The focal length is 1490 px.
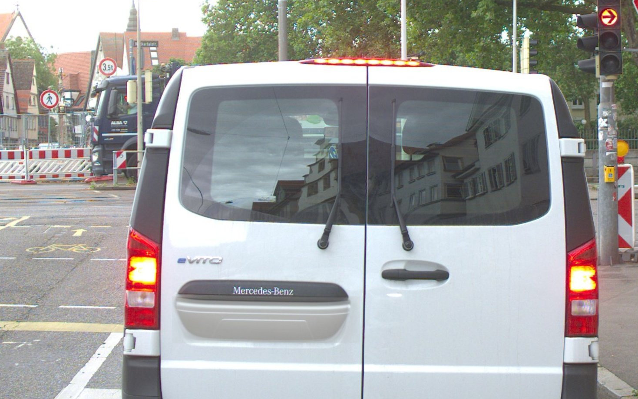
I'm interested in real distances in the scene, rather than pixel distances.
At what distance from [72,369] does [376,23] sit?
3914 cm

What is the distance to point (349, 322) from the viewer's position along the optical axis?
5436mm

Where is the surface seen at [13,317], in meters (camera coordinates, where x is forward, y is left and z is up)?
(12.66, 2.59, -1.00)

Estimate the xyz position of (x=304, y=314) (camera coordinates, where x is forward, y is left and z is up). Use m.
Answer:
(5.47, 0.05, -0.42)

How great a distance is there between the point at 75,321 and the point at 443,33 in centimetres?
4076

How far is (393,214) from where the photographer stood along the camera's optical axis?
5.42 meters

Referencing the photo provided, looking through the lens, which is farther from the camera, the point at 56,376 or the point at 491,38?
the point at 491,38

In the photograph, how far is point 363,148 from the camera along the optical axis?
217 inches

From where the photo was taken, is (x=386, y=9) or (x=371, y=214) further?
(x=386, y=9)

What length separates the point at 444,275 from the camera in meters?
5.46

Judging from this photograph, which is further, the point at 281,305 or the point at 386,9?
the point at 386,9

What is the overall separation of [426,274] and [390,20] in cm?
4274

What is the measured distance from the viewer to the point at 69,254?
1879 centimetres

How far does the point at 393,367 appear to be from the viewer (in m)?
5.42

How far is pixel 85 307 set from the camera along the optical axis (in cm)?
1351

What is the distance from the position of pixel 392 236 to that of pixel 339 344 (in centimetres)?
45

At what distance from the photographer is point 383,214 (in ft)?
17.9

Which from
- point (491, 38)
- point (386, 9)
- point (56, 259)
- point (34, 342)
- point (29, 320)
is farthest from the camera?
point (491, 38)

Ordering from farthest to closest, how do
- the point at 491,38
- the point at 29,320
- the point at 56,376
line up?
the point at 491,38 > the point at 29,320 > the point at 56,376

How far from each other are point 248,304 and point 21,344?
20.7 ft

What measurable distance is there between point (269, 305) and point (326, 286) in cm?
22

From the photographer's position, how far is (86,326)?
12.2 m

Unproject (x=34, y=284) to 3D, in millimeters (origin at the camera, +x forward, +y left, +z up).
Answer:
(15316, 2920, -863)
